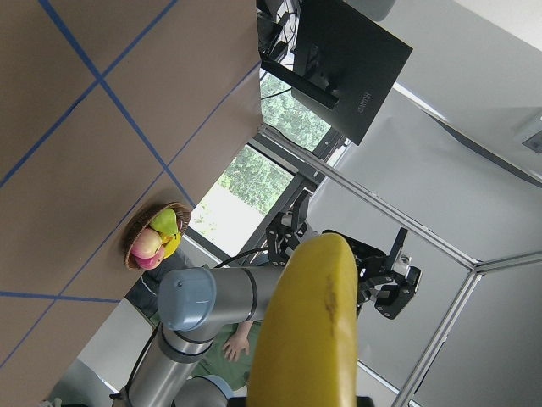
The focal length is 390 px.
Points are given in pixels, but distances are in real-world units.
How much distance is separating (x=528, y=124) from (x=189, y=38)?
2.419 meters

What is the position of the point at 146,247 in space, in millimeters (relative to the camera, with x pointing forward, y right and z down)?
(1033, -328, 110)

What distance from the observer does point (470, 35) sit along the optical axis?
2134mm

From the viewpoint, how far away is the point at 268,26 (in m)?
1.177

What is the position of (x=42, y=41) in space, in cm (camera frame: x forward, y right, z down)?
(49.6, -28.9, -20.8)

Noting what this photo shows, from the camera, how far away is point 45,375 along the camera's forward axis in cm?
113.8

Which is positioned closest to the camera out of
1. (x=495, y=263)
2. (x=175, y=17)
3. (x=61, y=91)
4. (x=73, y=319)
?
(x=61, y=91)

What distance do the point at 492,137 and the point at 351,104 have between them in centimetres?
194.8

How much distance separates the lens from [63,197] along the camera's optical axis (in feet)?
2.379

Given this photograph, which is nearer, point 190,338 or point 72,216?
point 190,338

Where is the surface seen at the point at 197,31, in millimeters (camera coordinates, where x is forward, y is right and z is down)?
(771, -144, -340)

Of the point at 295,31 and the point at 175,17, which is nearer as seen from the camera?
the point at 175,17

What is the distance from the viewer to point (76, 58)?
559 millimetres

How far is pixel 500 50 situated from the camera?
2102 millimetres

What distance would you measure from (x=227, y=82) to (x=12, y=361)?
0.851 m

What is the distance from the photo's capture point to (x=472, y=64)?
7.529 feet

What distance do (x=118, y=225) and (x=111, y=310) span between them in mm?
454

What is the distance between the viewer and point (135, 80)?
699 millimetres

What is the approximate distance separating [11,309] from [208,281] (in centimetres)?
54.6

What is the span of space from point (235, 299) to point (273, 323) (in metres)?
0.367

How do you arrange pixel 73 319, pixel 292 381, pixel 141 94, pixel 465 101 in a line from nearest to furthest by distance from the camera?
1. pixel 292 381
2. pixel 141 94
3. pixel 73 319
4. pixel 465 101

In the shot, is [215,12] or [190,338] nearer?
[190,338]

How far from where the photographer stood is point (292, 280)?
181 millimetres
